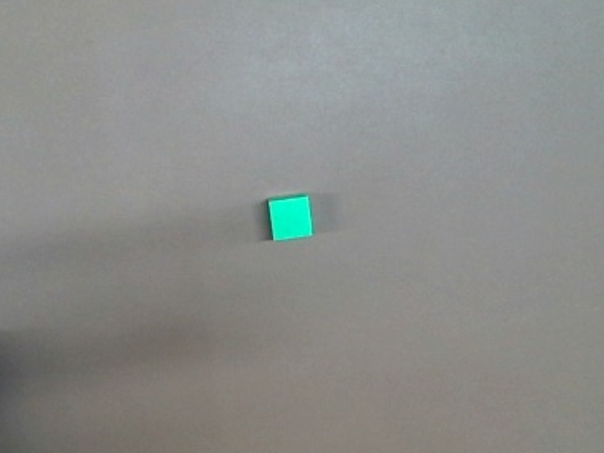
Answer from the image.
> Camera-to-point (522, 313) range? In centimeters, please.
Around 61.0 cm.
> distance camera point (159, 37)
In centimeters, please.
Somewhere near 54.6 cm.
> Depth reading at point (172, 261)? In centimeters, please.
About 57.8 cm from the camera.
> Need depth of point (302, 347) from the camera. In centimeters, please.
The camera is 60.0 cm from point (302, 347).
> How far does point (159, 37) sit from point (223, 126)? In centimeters, please.
Close to 9.4 cm.
